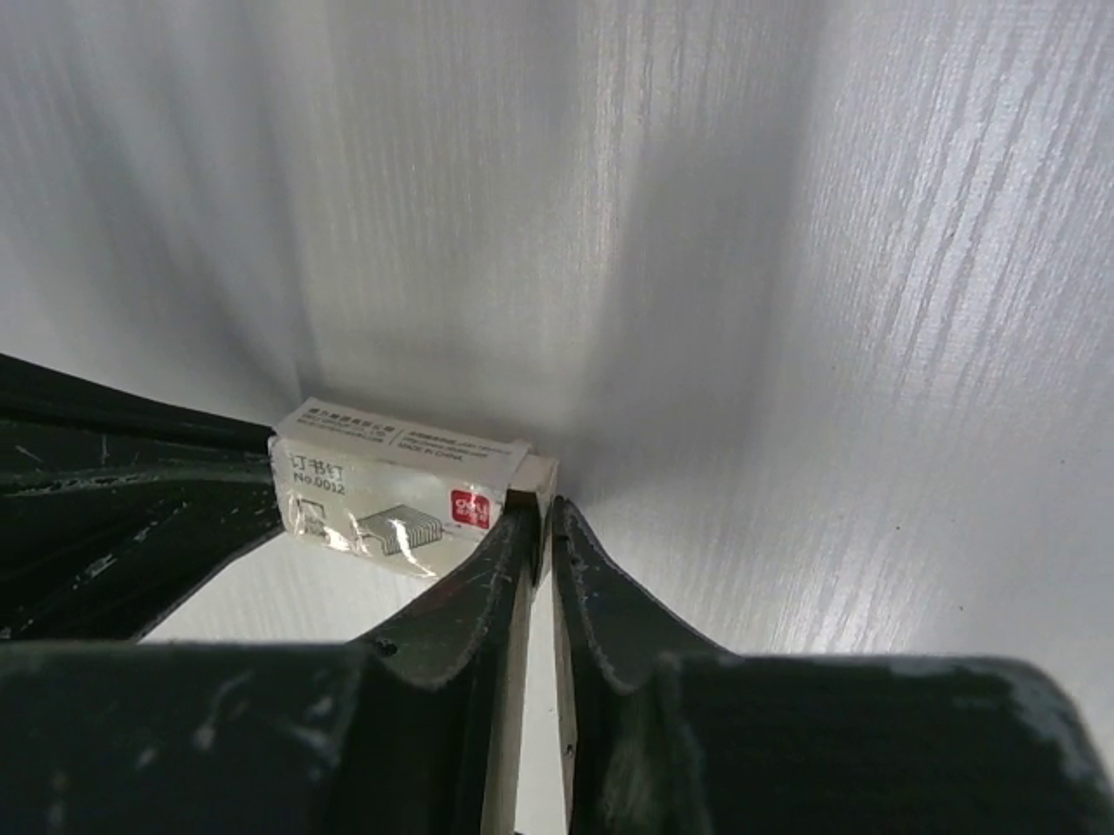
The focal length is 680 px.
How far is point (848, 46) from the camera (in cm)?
9.5
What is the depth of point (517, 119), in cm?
11.4
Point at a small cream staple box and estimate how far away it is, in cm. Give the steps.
Location: (401, 494)
Opposite edges: (391, 567), (421, 425)
Apparent span = sqrt((421 - 391)^2 + (567 - 425)^2) = 145 px
Actual span ≈ 3.2 cm
Distance = focal length * actual span / apparent span = 680 * 3.2 / 145 = 15.0 cm
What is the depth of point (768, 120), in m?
0.103
